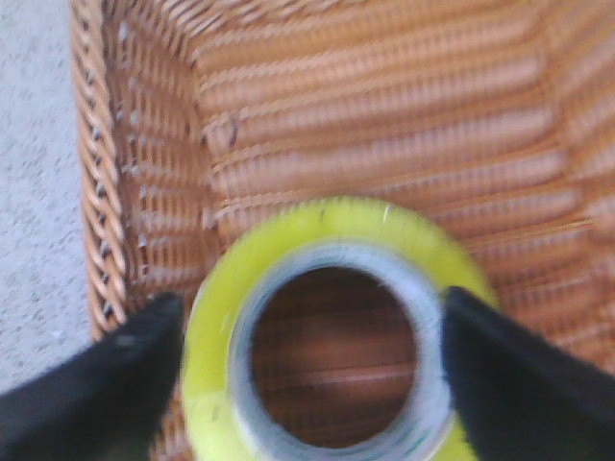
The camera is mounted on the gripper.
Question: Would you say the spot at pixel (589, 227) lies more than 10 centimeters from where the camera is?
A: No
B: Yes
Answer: B: Yes

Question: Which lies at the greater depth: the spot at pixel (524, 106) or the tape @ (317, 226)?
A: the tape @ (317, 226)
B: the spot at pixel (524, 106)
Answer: B: the spot at pixel (524, 106)

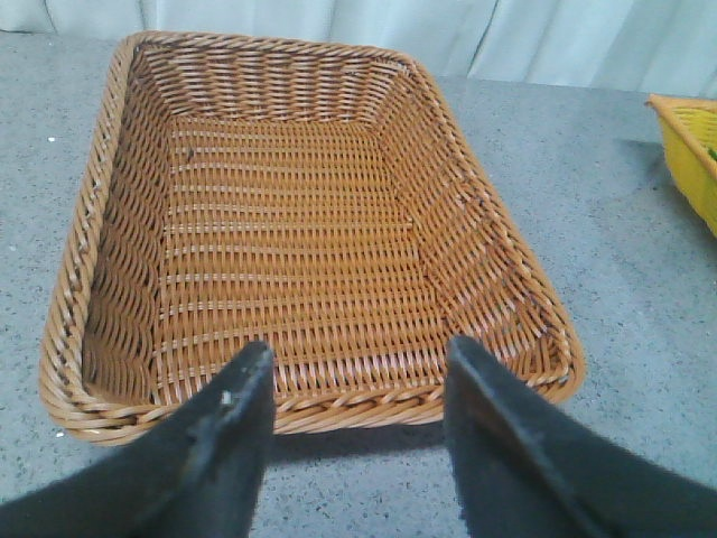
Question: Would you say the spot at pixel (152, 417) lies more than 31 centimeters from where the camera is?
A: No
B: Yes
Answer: A: No

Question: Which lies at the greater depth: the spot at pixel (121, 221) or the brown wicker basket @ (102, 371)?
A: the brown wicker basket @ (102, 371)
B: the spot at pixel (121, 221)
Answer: B: the spot at pixel (121, 221)

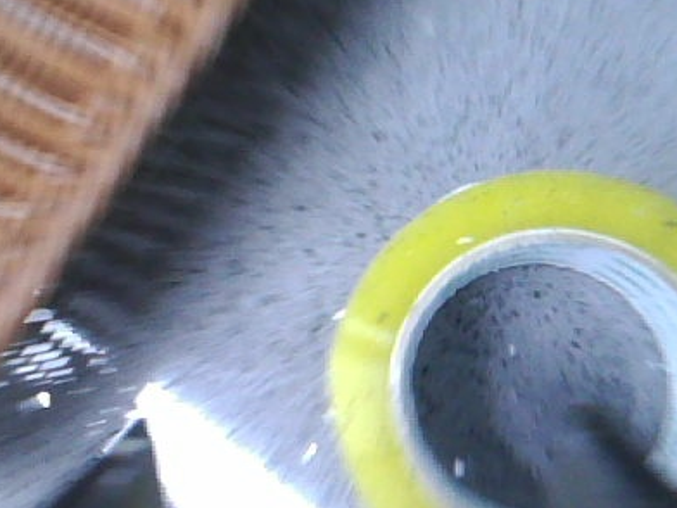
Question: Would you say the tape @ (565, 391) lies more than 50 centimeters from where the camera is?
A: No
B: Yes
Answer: A: No

